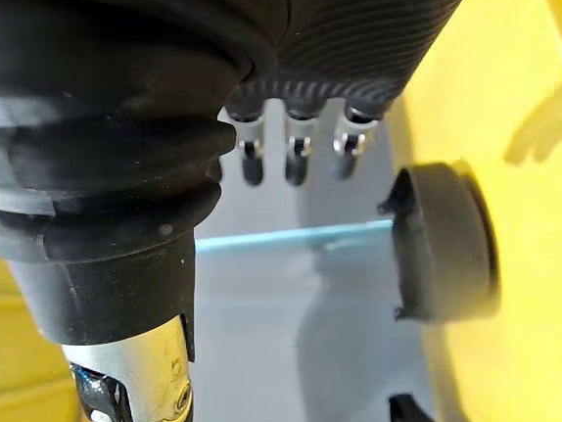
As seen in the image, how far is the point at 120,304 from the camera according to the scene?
0.252ft

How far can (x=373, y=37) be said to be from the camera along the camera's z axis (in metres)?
0.078

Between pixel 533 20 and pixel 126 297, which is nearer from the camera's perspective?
pixel 126 297

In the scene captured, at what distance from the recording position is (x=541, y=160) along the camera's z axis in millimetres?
247

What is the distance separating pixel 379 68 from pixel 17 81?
0.288ft

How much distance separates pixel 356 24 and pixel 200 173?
53 mm

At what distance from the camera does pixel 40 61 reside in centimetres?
4.3

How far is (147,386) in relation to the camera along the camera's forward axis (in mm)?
94

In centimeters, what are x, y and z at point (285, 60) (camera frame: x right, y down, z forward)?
(0.1, -4.2, 8.3)

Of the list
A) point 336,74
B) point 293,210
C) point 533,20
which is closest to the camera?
point 336,74

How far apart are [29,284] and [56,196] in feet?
0.100

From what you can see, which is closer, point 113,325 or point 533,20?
point 113,325

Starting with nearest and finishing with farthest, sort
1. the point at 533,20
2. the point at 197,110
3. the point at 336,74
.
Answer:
the point at 197,110 → the point at 336,74 → the point at 533,20

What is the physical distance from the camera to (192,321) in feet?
0.323

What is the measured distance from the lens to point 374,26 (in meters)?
0.074

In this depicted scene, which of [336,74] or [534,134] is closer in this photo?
[336,74]

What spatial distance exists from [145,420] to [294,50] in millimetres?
132

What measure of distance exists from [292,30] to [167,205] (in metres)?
0.051

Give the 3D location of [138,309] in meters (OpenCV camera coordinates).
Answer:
(-0.040, 0.028, 0.080)

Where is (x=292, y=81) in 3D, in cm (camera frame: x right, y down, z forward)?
(0.4, -4.1, 9.5)

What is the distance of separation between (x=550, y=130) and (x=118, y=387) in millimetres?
318

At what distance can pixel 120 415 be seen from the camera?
96 millimetres

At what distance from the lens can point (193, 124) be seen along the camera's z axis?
0.064 meters
